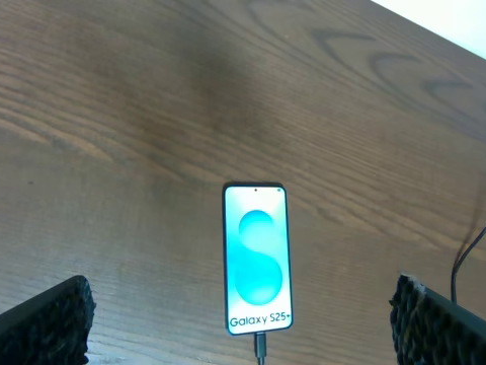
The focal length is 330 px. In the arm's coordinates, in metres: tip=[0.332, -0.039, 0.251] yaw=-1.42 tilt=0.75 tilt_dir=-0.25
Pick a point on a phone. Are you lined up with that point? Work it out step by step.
Phone: pixel (256, 223)
Spot straight below the gripper: (158, 269)
Error right in the picture ≈ 0.103 m
Error up in the picture ≈ 0.050 m
Picture right, in the arm's axes = (cos(yaw), sin(yaw)) = (cos(-1.42), sin(-1.42)) = (0.150, -0.989)
Picture up, in the arm's axes = (-sin(yaw), cos(yaw)) = (0.989, 0.150)
Move = error right × picture right + error up × picture up = 0.103 × (0.150, -0.989) + 0.050 × (0.989, 0.150) = (0.065, -0.094) m
New position = tip + move = (0.332, -0.039) + (0.065, -0.094) = (0.397, -0.133) m
Length of the move = √(0.065² + (-0.094)²) = 0.114 m
Lined up (within 0.02 m)? 0.114 ≥ 0.02, so no
